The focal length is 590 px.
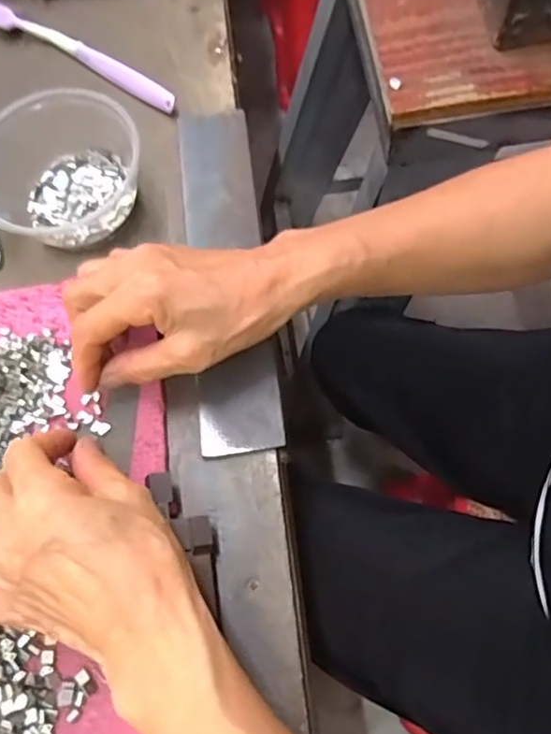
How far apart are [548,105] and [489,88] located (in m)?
0.056

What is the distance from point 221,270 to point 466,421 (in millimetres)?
357

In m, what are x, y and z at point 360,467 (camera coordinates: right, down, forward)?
(0.151, 0.179, 1.039)

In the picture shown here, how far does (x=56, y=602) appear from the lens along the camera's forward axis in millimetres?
256

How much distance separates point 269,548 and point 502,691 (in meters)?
0.213

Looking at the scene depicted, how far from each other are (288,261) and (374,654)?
0.963 feet

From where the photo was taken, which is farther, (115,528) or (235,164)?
(235,164)

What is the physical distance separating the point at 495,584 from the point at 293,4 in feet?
3.604

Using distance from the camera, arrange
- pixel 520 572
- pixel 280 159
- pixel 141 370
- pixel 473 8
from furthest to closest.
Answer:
pixel 280 159, pixel 473 8, pixel 520 572, pixel 141 370

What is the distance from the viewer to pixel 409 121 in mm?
474

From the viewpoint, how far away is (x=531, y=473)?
1.759 feet

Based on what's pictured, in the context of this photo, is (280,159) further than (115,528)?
Yes

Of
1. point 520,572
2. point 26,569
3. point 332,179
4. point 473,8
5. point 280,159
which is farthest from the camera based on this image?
point 332,179

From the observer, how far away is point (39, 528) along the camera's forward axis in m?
0.255

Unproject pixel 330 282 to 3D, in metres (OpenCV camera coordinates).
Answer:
(0.030, -0.045, 0.316)

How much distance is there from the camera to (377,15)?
19.71 inches

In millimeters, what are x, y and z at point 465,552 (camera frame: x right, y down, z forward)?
(148, 145, 456)

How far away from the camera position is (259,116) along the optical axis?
4.386ft

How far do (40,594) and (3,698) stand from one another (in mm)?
83

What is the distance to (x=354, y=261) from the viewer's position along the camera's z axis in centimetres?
31.7

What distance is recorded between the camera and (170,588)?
0.252 meters

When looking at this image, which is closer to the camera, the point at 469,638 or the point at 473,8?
the point at 469,638

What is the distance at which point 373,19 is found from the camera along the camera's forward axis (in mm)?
500
